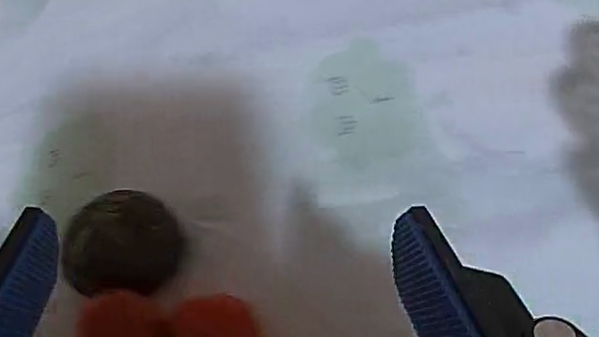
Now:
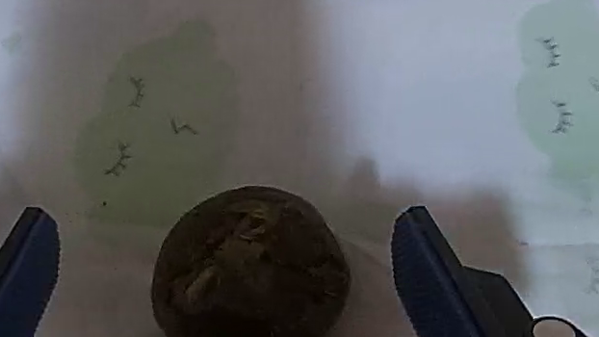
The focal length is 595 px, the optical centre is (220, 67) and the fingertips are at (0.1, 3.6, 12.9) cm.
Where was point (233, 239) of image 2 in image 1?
[100, 212]
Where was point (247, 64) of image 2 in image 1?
[122, 130]
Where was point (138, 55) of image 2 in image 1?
[53, 136]
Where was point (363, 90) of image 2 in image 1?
[202, 133]
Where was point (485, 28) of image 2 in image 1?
[290, 79]
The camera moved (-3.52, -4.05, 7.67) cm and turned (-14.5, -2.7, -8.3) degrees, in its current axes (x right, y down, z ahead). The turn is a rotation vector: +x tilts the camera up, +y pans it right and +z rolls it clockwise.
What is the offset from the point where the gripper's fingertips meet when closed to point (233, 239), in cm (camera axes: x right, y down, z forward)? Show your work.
In image 1: (100, 212)
Lens distortion: small
Corrected for the turn = (100, 212) rotated by (14.5, 2.7, 8.3) degrees = (123, 42)
Shift in y = 42 - 239 = -197 px
Pixels from centre = 42 - 67 = -25 px
Depth = (focal length × move down - pixels from centre × move ahead) / shift = (595 × (-4.05) - (-25) × 7.67) / (-197) = (-2409.75 - (-191.75)) / (-197) = -2218 / (-197) = 11.3 cm
Right of the camera = (x - centre x) × depth / focal length = (233 - 220) × 11.3 / 595 = 0.2 cm
Down from the camera = (y - centre y) × depth / focal length = (239 - 67) × 11.3 / 595 = 3.3 cm
From the fingertips = (right, down, depth) - fingertips = (0.2, 3.3, 11.3) - (0.1, 3.6, 12.9) = (0.1, -0.3, -1.6) cm
Between the fingers? yes
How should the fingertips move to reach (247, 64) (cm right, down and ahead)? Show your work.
In image 1: (122, 130)
Lens distortion: small
Corrected for the turn = (122, 130) rotated by (14.5, 2.7, 8.3) degrees = (153, -34)
Shift in y = -34 - 64 = -98 px
Pixels from centre = -34 - 67 = -101 px
Depth = (focal length × move down - pixels from centre × move ahead) / shift = (595 × (-4.05) - (-101) × 7.67) / (-98) = (-2409.75 - (-774.67)) / (-98) = -1635.08 / (-98) = 16.7 cm
Right of the camera = (x - centre x) × depth / focal length = (247 - 220) × 16.7 / 595 = 0.8 cm
Down from the camera = (y - centre y) × depth / focal length = (64 - 67) × 16.7 / 595 = -0.1 cm
From the fingertips = (right, down, depth) - fingertips = (0.8, -0.1, 16.7) - (0.1, 3.6, 12.9) = (0.7, -3.7, 3.8) cm
Between the fingers? no
